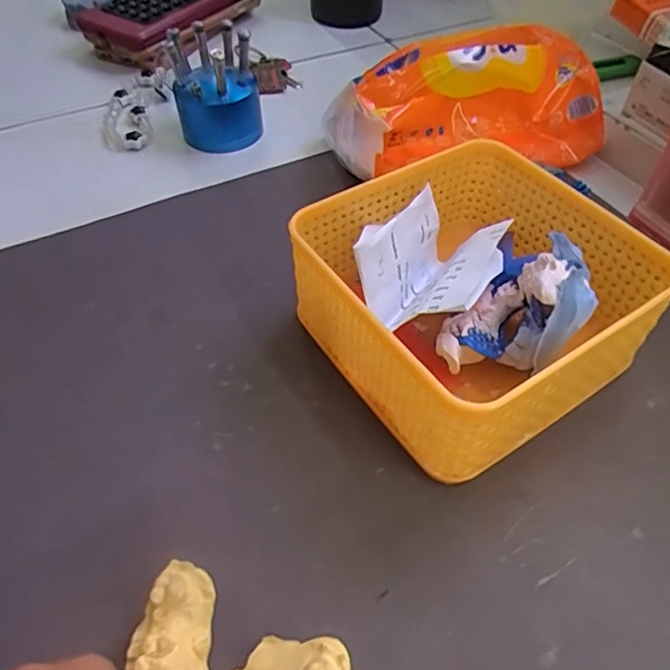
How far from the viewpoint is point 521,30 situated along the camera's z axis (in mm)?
379

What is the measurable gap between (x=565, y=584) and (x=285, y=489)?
0.12 metres

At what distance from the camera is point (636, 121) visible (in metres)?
0.38

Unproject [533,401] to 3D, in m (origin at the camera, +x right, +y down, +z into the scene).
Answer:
(0.076, 0.026, 0.213)

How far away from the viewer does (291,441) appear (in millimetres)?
252

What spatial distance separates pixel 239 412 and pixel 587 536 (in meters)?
0.16

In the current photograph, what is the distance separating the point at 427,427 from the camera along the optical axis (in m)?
0.22

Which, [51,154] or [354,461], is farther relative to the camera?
[51,154]

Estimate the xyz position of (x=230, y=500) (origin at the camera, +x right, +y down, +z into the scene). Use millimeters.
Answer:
(-44, 69, 234)

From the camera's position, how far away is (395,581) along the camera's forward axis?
8.38 inches

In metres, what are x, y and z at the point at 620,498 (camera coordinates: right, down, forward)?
(0.121, 0.069, 0.233)

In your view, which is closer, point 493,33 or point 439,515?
point 439,515

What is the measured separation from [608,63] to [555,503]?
413 millimetres

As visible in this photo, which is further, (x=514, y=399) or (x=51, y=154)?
(x=51, y=154)

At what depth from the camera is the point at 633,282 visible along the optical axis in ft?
0.85

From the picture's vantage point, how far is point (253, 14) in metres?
0.55

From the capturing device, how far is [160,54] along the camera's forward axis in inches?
18.34

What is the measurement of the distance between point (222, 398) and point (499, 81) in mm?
258

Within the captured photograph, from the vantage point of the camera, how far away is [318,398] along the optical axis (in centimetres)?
26.6

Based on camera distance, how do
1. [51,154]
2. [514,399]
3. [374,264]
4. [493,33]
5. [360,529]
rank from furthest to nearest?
[51,154] > [493,33] > [374,264] > [360,529] > [514,399]

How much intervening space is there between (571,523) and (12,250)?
0.33 metres

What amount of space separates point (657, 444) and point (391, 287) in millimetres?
141

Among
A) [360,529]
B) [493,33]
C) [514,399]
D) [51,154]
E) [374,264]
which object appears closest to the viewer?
[514,399]
